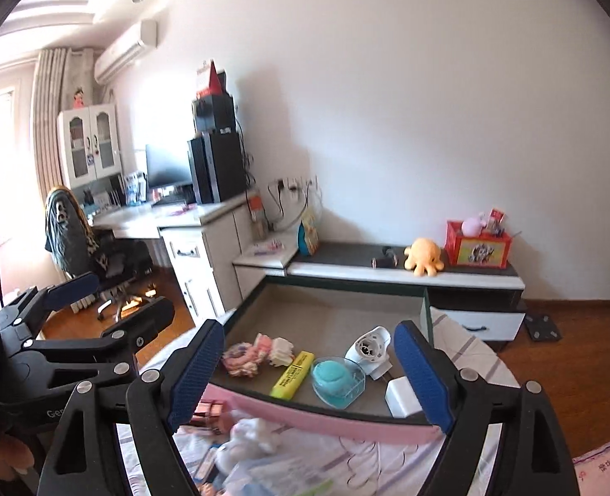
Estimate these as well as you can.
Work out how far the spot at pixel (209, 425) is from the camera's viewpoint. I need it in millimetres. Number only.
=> 208
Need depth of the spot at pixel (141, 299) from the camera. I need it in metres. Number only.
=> 1.774
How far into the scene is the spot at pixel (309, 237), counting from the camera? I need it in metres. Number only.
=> 1.359
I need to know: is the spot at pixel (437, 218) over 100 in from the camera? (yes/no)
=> No.
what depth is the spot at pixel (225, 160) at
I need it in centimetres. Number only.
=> 124.3
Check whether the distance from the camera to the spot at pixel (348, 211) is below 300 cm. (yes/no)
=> Yes.
